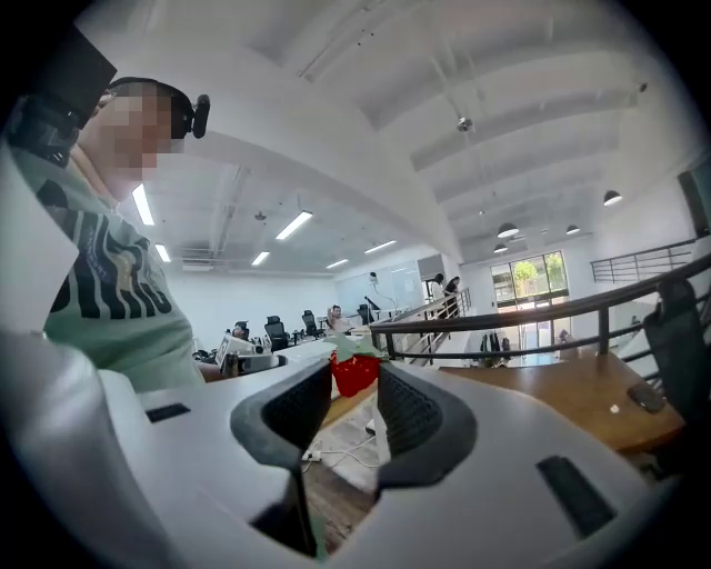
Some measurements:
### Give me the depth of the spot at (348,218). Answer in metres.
4.657 metres

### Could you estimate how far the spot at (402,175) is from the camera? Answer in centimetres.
241.5 centimetres

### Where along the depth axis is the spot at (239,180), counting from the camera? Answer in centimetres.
226.5 centimetres

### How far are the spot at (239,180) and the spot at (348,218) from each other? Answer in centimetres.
297.1 centimetres

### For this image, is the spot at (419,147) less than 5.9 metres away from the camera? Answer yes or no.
yes

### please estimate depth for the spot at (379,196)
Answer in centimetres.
165.4 centimetres

